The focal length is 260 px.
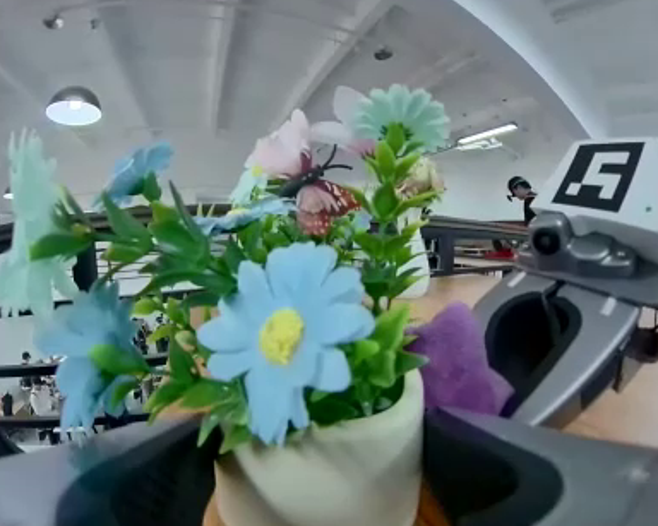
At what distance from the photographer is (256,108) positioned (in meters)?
4.427

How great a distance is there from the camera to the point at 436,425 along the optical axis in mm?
70

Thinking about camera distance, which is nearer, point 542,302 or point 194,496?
point 194,496

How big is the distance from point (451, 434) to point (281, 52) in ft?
13.996

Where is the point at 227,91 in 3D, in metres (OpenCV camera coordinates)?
(-1.680, -2.945, 3.790)

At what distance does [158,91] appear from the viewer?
10.893ft

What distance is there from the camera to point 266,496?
0.057 metres

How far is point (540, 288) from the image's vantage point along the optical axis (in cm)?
14.1

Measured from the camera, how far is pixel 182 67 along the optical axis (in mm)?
2965

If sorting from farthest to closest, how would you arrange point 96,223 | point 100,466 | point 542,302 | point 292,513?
point 96,223 > point 542,302 > point 292,513 > point 100,466

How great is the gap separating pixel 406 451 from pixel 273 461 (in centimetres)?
4.1

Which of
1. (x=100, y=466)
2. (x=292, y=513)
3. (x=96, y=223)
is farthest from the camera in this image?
(x=96, y=223)

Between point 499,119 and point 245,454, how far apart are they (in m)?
5.648

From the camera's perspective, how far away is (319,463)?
2.29 inches

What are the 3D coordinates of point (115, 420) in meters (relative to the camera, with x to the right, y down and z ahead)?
(-0.599, 0.439, 0.514)

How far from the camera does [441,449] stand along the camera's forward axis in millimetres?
66

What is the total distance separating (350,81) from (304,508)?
4535 mm

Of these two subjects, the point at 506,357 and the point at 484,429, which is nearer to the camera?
the point at 484,429

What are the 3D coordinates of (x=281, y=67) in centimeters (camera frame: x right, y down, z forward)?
(-66.9, -297.2, 338.9)

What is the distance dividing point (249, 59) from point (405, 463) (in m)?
4.420

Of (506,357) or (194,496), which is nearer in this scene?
(194,496)

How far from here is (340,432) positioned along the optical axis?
0.061 meters

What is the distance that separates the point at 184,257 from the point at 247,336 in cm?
2.9
